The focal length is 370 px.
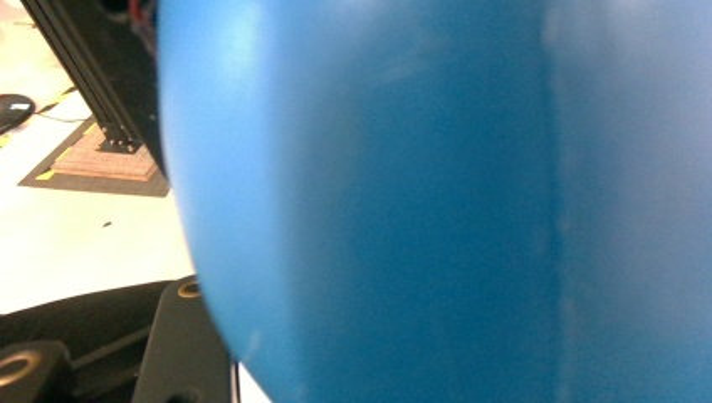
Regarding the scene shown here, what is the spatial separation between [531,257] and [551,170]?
0.037ft

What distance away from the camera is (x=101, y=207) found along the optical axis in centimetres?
130.6

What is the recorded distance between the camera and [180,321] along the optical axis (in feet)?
0.242

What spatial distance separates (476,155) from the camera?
44 mm

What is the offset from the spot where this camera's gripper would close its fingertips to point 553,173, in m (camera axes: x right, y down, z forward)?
(0.015, -0.010, -0.068)

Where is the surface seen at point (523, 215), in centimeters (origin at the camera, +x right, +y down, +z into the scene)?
(2.1, 0.2, 4.5)

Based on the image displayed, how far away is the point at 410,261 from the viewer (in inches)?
1.86

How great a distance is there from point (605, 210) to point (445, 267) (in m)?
0.021

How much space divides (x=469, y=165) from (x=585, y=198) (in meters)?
0.015

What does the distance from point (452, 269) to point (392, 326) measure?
0.038ft

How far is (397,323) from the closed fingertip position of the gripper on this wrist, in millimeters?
64

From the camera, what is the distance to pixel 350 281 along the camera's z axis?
4.9 centimetres

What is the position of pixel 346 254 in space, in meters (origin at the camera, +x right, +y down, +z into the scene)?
(-0.001, 0.007, 0.048)

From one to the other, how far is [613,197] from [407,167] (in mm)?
26

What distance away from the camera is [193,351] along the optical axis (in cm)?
6.7

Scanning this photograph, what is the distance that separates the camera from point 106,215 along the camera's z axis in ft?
4.199

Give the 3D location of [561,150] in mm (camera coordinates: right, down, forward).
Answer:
(25, -6, 44)

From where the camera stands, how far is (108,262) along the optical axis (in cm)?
113.7

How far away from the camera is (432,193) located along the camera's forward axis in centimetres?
4.5
